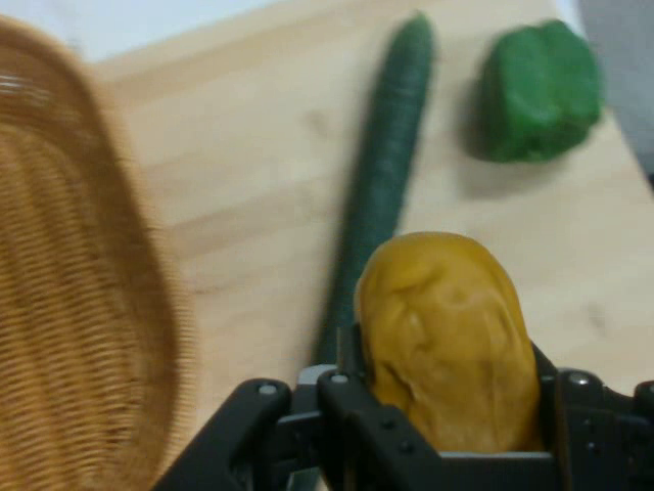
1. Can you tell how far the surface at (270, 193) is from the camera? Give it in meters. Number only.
0.419
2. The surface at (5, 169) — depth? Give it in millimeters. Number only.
421
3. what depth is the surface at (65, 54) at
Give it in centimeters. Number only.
37.7
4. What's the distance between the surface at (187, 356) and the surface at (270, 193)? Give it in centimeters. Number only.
14.3
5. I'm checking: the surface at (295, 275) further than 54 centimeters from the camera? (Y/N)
N
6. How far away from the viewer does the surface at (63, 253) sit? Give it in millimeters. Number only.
402
